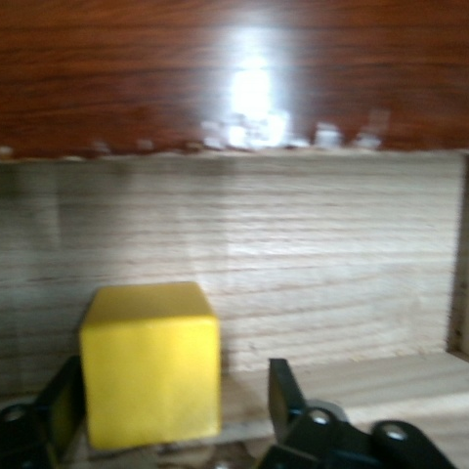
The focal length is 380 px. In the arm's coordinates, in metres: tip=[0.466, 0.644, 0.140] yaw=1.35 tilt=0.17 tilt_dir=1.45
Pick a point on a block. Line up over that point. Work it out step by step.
Block: pixel (150, 362)
Where the gripper would land: (181, 373)
Gap right in the image ≈ -0.014 m
Gap up in the image ≈ 0.016 m
Image right, in the arm's axes = (cos(yaw), sin(yaw)) = (cos(1.35), sin(1.35)) = (0.219, 0.976)
Image up, in the arm's axes = (-sin(yaw), cos(yaw)) = (-0.976, 0.219)
Move = gap right · image right + gap up · image up = -0.014 · (0.219, 0.976) + 0.016 · (-0.976, 0.219) = (-0.019, -0.010) m
Target = tip + move = (0.466, 0.644) + (-0.019, -0.010) = (0.447, 0.634) m
Length of the move = √((-0.019)² + (-0.010)²) = 0.021 m
Lined up already (within 0.02 m)? 0.021 ≥ 0.02, so no
